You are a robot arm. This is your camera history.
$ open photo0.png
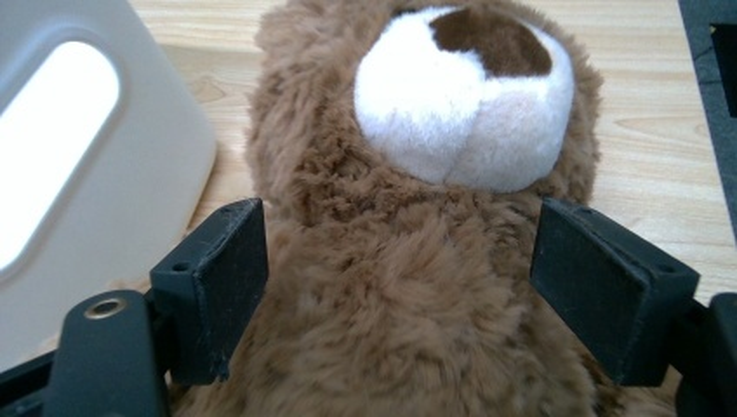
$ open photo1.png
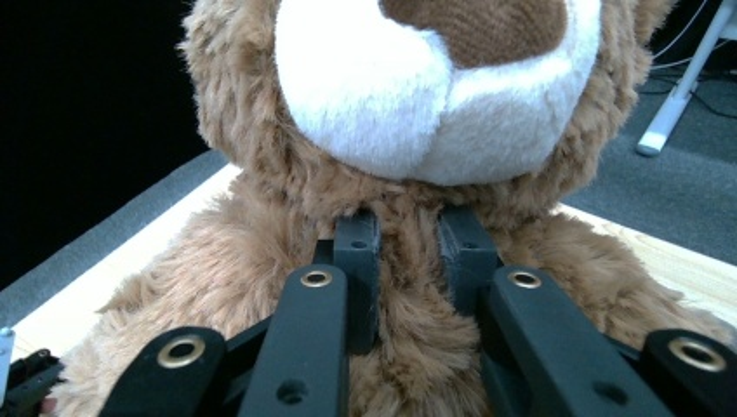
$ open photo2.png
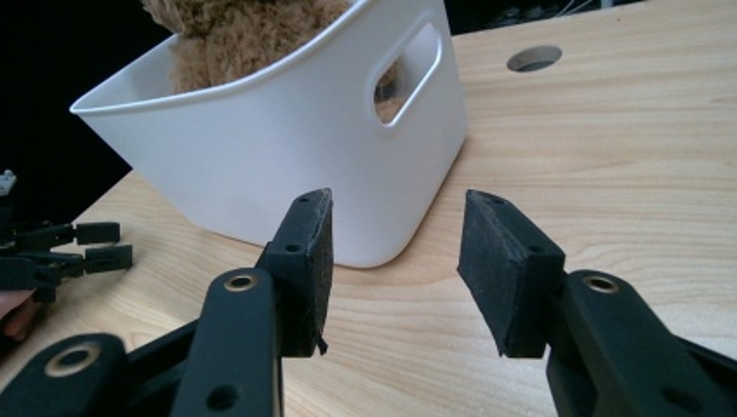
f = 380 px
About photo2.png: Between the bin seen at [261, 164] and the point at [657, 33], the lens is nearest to the bin seen at [261, 164].
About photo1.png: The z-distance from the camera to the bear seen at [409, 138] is 0.09 m.
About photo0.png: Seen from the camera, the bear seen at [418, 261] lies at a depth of 0.10 m.
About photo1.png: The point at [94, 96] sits 0.92 m from the camera.
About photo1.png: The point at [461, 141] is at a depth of 0.09 m.
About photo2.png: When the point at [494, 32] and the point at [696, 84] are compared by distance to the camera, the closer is the point at [696, 84].
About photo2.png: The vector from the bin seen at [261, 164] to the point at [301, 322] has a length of 0.13 m.
